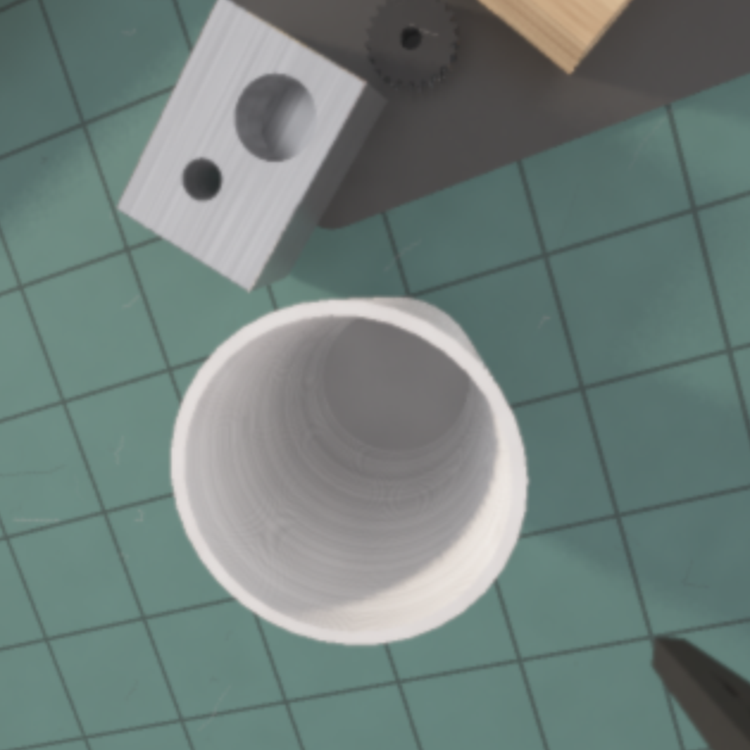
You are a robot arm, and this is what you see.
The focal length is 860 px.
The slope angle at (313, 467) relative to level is 84 degrees.
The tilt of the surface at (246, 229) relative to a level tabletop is 0 degrees.
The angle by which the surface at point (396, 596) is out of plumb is 6 degrees.
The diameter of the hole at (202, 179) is 1.2 cm.
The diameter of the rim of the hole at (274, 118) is 2.3 cm.
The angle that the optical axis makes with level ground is 76 degrees.
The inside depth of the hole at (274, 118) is 2.9 cm.
